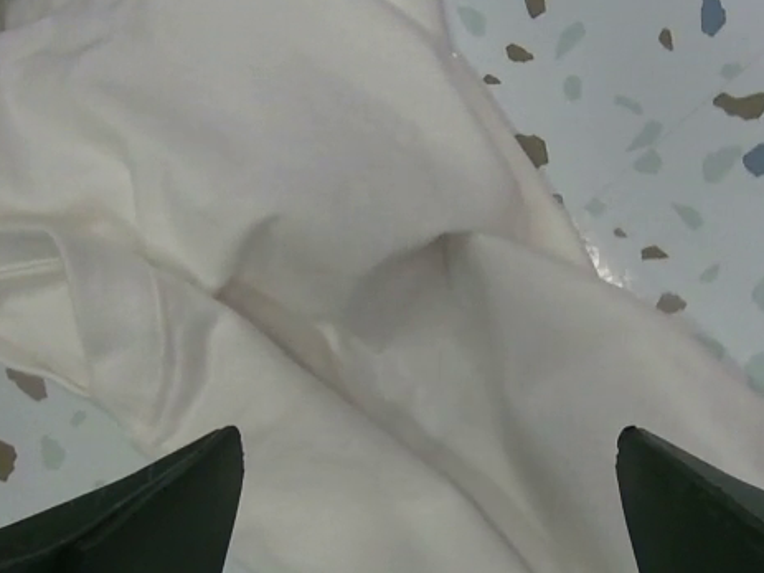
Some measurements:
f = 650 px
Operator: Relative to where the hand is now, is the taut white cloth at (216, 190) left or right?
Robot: Left.
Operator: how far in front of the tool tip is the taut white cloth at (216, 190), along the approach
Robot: 97 mm in the pointing direction.
